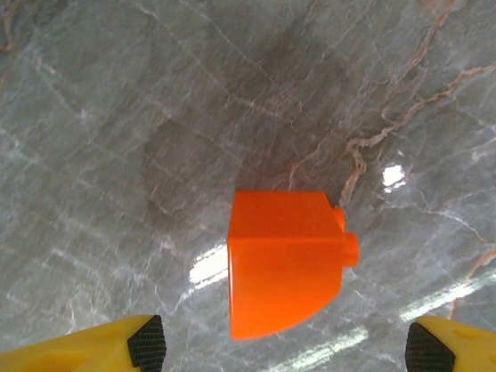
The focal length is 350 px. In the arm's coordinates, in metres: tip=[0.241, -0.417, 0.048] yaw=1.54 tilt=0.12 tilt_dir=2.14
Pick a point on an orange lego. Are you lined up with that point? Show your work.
Orange lego: pixel (289, 247)
Going straight down, the gripper lands at: (284, 330)
Gap right in the picture ≈ 0.002 m
Gap up in the picture ≈ 0.025 m
Picture right, in the arm's axes = (cos(yaw), sin(yaw)) = (cos(1.54), sin(1.54)) = (0.031, 1.000)
Picture up, in the arm's axes = (-sin(yaw), cos(yaw)) = (-1.000, 0.031)
Move = gap right × picture right + gap up × picture up = 0.002 × (0.031, 1.000) + 0.025 × (-1.000, 0.031) = (-0.025, 0.003) m
Target = tip + move = (0.241, -0.417) + (-0.025, 0.003) = (0.216, -0.414) m
Length of the move = √((-0.025)² + 0.003²) = 0.025 m
Lined up (within 0.02 m)? 0.025 ≥ 0.02, so no
